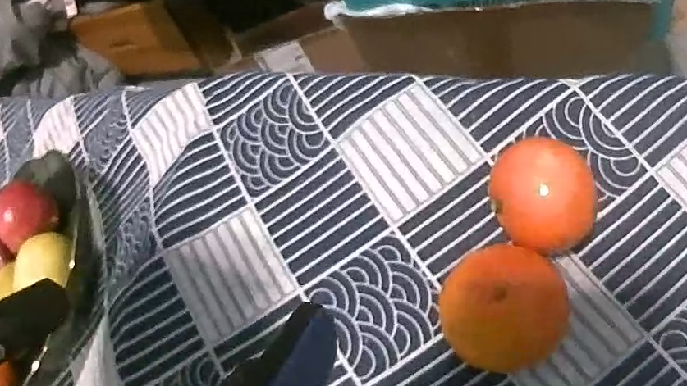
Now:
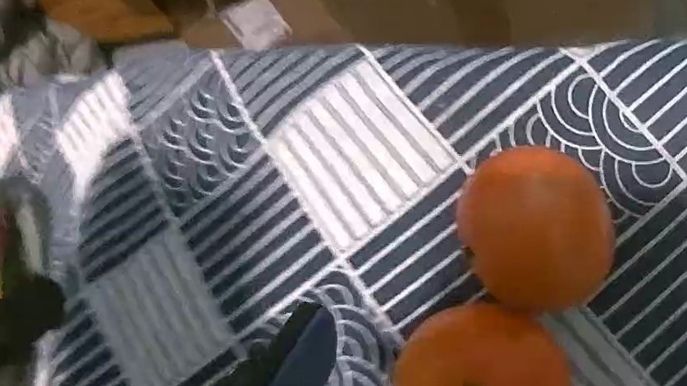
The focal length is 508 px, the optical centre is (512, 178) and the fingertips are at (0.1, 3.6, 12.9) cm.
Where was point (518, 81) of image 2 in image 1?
[529, 100]
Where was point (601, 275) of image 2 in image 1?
[588, 235]
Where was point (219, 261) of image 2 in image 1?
[289, 230]
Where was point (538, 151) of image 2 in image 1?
[547, 143]
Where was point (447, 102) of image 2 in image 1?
[477, 114]
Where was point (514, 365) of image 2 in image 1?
[527, 291]
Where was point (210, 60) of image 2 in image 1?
[284, 78]
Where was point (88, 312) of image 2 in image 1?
[164, 270]
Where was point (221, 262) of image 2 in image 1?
[291, 231]
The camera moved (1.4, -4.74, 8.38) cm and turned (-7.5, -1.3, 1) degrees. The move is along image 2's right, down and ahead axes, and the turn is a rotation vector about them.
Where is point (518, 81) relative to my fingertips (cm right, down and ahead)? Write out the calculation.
Same point in image 1: (529, 100)
Lens distortion: small
Without the rotation = (529, 100) rotated by (7.5, 1.3, -1) degrees = (539, 30)
Parallax in y = 30 - 81 = -51 px
Pixels from centre = 30 - 178 = -148 px
Depth = (focal length * move down - pixels from centre * move ahead) / parallax = (508 * (-4.74) - (-148) * 8.38) / (-51) = (-2407.92 - (-1240.24)) / (-51) = -1167.68 / (-51) = 22.9 cm
Right of the camera = (x - centre x) * depth / focal length = (518 - 512) * 22.9 / 508 = 0.3 cm
Down from the camera = (y - centre y) * depth / focal length = (81 - 178) * 22.9 / 508 = -4.4 cm
From the fingertips = (right, down, depth) - fingertips = (0.3, -4.4, 22.9) - (0.1, 3.6, 12.9) = (0.2, -8.0, 10.0) cm
Between the fingers? no
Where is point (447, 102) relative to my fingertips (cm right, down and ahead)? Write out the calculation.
Same point in image 1: (477, 114)
Lens distortion: small
Without the rotation = (477, 114) rotated by (7.5, 1.3, -1) degrees = (486, 46)
Parallax in y = 46 - 102 = -56 px
Pixels from centre = 46 - 178 = -132 px
Depth = (focal length * move down - pixels from centre * move ahead) / parallax = (508 * (-4.74) - (-132) * 8.38) / (-56) = (-2407.92 - (-1106.16)) / (-56) = -1301.76 / (-56) = 23.2 cm
Right of the camera = (x - centre x) * depth / focal length = (447 - 512) * 23.2 / 508 = -3.0 cm
Down from the camera = (y - centre y) * depth / focal length = (102 - 178) * 23.2 / 508 = -3.5 cm
From the fingertips = (right, down, depth) - fingertips = (-3.0, -3.5, 23.2) - (0.1, 3.6, 12.9) = (-3.1, -7.1, 10.3) cm
Between the fingers? no
